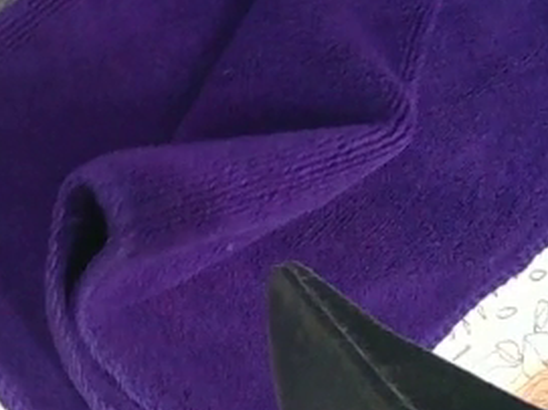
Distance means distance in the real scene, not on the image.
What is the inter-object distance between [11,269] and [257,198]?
65mm

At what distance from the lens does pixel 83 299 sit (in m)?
0.171

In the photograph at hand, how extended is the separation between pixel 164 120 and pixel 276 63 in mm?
30

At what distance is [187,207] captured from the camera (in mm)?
166

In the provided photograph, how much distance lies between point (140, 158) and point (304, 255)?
7.8 cm

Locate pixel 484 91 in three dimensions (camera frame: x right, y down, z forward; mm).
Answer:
(55, -31, 243)

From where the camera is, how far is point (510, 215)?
0.847 ft

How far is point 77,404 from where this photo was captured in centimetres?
21.8

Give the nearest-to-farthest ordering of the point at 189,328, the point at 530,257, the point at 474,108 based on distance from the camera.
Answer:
the point at 189,328 < the point at 474,108 < the point at 530,257

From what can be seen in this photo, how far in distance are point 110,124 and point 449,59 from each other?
92 millimetres

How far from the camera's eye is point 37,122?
0.639 feet

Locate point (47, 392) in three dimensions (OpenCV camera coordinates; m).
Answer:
(-0.057, 0.047, 0.214)

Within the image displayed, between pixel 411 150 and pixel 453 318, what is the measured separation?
0.184 feet

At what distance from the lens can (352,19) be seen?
201mm

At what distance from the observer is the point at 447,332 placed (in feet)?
0.883

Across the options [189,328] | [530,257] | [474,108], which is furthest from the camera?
[530,257]

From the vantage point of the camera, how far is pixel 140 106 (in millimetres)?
205

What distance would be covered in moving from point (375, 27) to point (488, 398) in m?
0.125

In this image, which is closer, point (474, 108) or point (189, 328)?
point (189, 328)

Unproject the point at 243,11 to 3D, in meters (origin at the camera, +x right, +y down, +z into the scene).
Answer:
(-0.008, -0.047, 0.209)

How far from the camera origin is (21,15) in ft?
0.603
